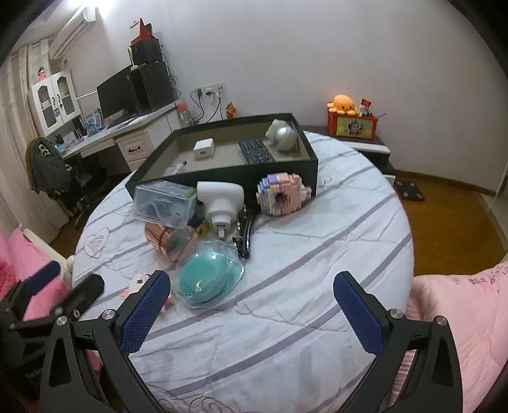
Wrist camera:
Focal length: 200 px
Which one is deeper in the image, the table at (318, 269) or the silver ball?
silver ball
what is distance of the remote to the camera
Report lengths in metres. Digits only.
0.333
teleop here, will the white plug fit between the pads at 0.03 meters open? Return a boolean.
false
Estimate the distance from the camera to the orange plush. Report lengths in metres. Digits only.
0.962
Estimate depth: the dark open box. Report lengths in metres. Digits only.
0.232
Distance of the white adapter from the lens? Report lengths in metres. Digits only.
0.376
